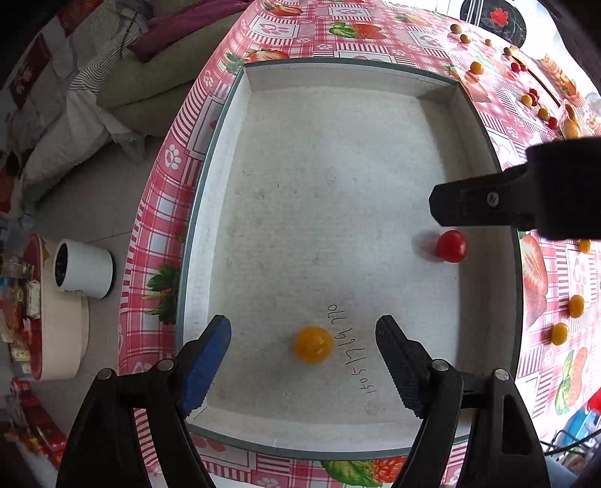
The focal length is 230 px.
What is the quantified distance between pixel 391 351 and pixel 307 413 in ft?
0.256

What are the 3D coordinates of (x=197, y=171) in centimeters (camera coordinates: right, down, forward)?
(-8.2, -6.6, 16.0)

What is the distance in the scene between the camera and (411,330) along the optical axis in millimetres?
130

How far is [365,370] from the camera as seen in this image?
12.7cm

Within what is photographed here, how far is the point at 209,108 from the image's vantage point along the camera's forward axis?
16.5 cm

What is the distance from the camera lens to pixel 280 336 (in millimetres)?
137

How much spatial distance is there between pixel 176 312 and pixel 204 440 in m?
0.109

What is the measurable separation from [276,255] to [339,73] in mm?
177

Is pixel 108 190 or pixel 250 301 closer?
pixel 250 301

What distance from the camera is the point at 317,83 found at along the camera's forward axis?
0.177m

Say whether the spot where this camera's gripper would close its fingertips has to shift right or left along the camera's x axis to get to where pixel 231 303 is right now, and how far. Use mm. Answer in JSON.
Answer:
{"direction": "left", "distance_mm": 47}

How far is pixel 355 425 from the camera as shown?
0.388 ft

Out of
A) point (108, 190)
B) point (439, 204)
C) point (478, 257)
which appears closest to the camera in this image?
point (439, 204)

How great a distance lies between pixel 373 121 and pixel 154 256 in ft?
0.649

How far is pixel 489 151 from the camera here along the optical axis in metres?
0.122

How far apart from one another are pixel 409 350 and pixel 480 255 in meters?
0.110

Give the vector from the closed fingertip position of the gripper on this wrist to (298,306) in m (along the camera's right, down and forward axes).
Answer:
(-0.002, -0.004, 0.010)

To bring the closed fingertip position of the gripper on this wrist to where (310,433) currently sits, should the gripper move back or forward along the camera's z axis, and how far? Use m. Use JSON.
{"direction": "back", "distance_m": 0.020}

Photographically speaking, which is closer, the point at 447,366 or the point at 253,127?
the point at 447,366

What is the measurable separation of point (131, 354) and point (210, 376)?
0.071m

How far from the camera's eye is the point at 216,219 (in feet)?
0.512

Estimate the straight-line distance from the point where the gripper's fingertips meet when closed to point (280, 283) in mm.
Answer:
26

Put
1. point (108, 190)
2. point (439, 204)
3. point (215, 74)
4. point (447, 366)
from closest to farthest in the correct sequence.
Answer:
point (447, 366) → point (439, 204) → point (215, 74) → point (108, 190)

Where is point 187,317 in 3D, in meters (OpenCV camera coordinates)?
(-0.068, 0.036, 0.121)

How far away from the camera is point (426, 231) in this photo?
14.2cm

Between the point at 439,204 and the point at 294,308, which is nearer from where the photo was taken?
the point at 439,204

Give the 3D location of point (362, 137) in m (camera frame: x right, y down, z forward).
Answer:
(0.047, -0.094, 0.162)
